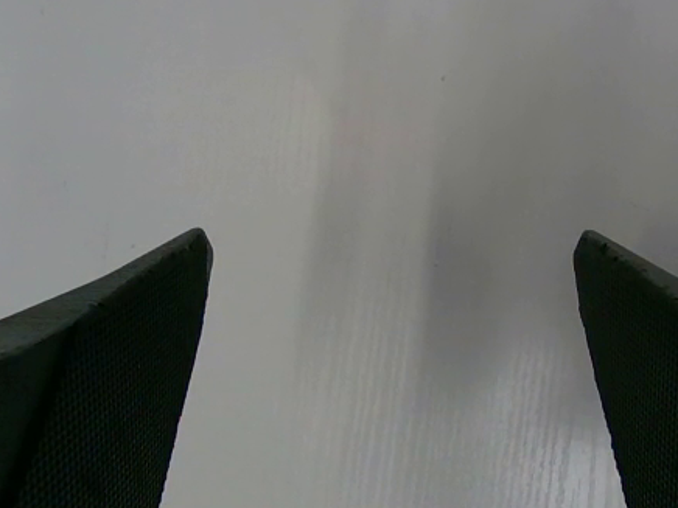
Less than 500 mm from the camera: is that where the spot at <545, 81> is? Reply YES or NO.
YES

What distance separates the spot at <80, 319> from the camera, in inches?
About 3.5 in from the camera.

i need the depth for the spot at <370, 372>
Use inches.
That's 10.0 in.

